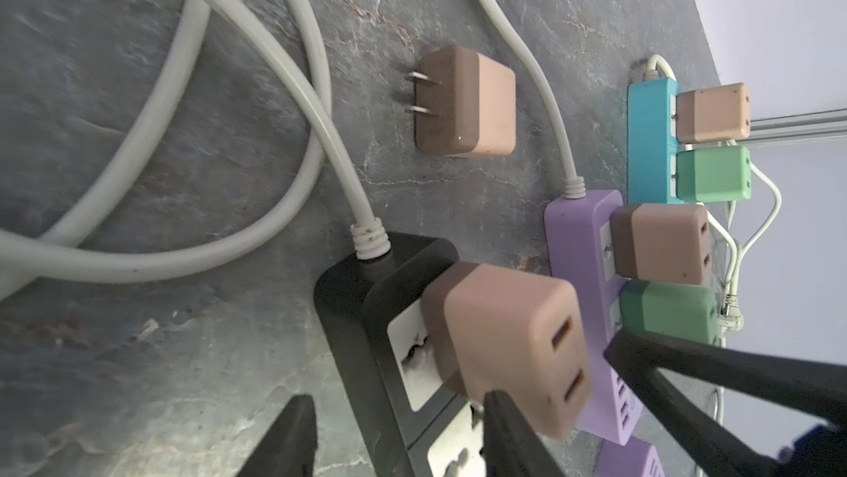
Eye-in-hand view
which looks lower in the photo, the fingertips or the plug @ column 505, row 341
the fingertips
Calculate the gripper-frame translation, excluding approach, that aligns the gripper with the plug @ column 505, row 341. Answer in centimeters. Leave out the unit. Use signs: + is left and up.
-3.3, 0.6
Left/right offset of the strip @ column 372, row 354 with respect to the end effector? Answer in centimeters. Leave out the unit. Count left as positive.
0.5
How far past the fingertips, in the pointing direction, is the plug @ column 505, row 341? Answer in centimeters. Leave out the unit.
1.8
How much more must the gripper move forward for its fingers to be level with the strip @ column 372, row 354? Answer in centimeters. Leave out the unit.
2.7
